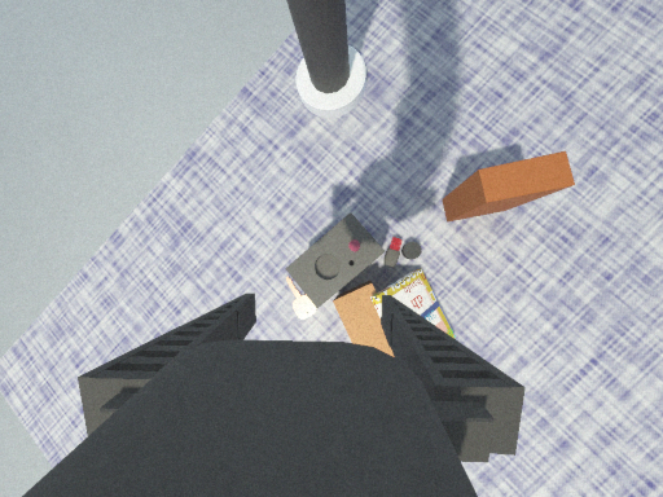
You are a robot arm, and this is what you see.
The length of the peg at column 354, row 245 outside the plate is 0.6 inches.
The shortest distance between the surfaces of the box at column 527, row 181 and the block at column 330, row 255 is 3.5 inches.
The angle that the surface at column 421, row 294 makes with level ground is 44°.
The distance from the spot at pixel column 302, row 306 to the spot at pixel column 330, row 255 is 3.9 inches.
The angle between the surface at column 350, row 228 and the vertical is 90°.
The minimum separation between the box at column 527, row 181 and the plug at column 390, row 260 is 2.3 inches.
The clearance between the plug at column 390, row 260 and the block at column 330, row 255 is 0.2 inches.
